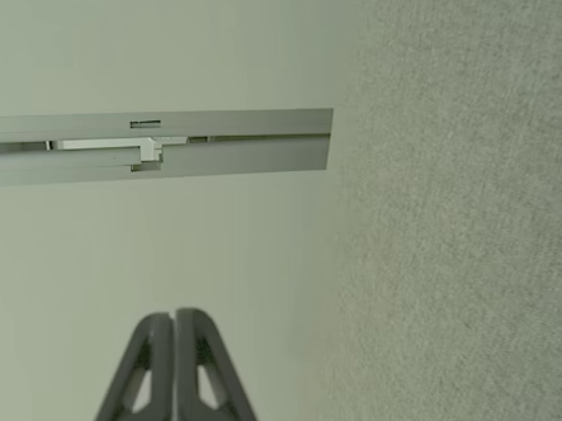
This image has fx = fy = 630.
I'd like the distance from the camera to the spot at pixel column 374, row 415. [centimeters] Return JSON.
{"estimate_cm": 34.7}
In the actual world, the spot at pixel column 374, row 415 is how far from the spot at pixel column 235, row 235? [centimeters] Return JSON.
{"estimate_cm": 48.5}
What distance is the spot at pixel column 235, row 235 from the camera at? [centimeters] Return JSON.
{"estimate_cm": 81.2}
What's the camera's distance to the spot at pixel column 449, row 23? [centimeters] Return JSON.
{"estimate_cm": 28.6}
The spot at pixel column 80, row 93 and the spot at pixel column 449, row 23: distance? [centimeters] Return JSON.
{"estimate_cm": 50.7}
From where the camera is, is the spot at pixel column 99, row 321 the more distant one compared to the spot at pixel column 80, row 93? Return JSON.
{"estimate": true}
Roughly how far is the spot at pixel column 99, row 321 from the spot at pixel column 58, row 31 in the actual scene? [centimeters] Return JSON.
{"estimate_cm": 38.2}
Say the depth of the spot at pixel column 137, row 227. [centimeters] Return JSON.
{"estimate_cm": 77.9}
